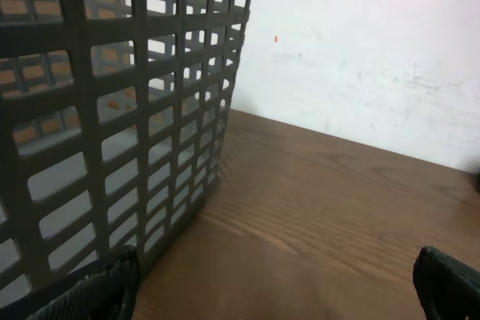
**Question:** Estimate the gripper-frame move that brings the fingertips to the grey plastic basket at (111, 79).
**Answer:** left by 7.6cm, up by 4.7cm and forward by 6.6cm

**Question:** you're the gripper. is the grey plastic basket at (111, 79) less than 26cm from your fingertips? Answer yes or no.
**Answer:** yes

